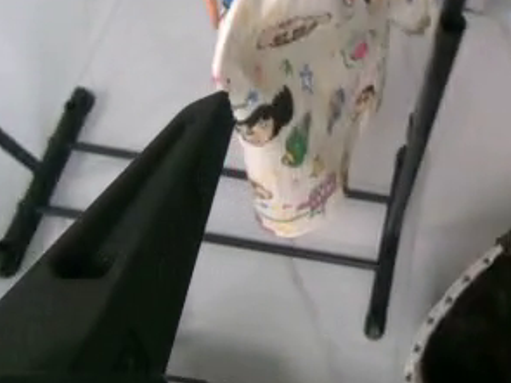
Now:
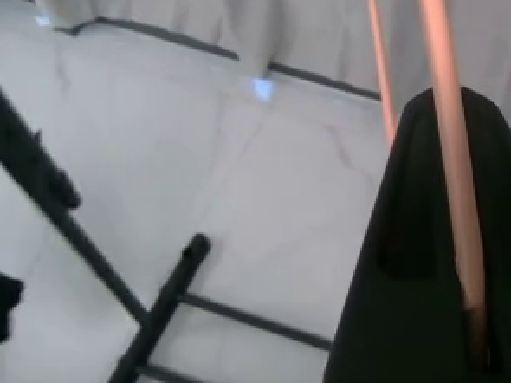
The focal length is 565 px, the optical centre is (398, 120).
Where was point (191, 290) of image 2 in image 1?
[81, 138]
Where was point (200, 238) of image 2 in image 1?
[81, 91]
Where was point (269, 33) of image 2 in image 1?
out of view
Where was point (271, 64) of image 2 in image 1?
out of view
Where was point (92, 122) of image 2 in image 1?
out of view
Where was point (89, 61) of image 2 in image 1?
out of view
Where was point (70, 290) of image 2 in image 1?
out of view
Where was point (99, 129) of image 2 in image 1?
out of view
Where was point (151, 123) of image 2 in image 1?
out of view
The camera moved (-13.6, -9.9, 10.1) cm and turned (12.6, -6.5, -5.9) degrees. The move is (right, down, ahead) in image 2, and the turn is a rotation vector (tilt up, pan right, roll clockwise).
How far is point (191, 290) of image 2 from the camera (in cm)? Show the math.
Match in image 1: (81, 138)
Lens distortion: small
With the camera's turn undone = (81, 138) rotated by (-12.6, 6.5, 5.9) degrees = (148, 232)
Shift in y = 232 - 290 = -58 px
Pixels from centre = 232 - 120 = 112 px
Depth = (focal length * move down - pixels from centre * move ahead) / shift = (565 * (-9.9) - 112 * 10.1) / (-58) = (-5593.5 - 1131.2) / (-58) = -6724.7 / (-58) = 115.9 cm
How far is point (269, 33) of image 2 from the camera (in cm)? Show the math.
Match in image 1: out of view, so can't triangulate
Estimated depth: about 140.3 cm
